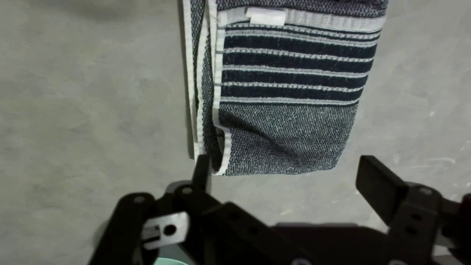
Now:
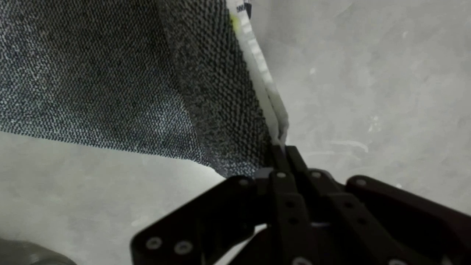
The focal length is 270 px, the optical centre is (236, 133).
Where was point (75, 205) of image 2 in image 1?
[248, 205]
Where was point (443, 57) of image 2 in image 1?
out of view
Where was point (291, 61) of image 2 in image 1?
[417, 109]
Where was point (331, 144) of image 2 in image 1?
[429, 161]
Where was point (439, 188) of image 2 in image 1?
out of view
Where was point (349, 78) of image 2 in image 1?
[458, 116]
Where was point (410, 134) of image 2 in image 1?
out of view
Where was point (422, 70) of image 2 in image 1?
out of view
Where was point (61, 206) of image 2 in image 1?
hidden
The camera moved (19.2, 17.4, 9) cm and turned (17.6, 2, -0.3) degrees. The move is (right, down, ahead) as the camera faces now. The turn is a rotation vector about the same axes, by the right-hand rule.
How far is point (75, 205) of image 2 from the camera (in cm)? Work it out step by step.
In image 1: (248, 205)
Lens distortion: small
Without the rotation = (248, 205) rotated by (-17.6, -2, 0.3) degrees = (239, 305)
Parallax in x = 239 - 75 = 164 px
Pixels from centre = 239 - 236 = 3 px
Depth = (focal length · move right - pixels from centre · move ahead) / parallax = (270 · 19.2 - 3 · 9) / 164 = (5184 - 27) / 164 = 5157 / 164 = 31.4 cm
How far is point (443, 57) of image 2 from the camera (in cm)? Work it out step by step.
In image 1: out of view, so can't triangulate
Depth by eye ≈ 34.6 cm
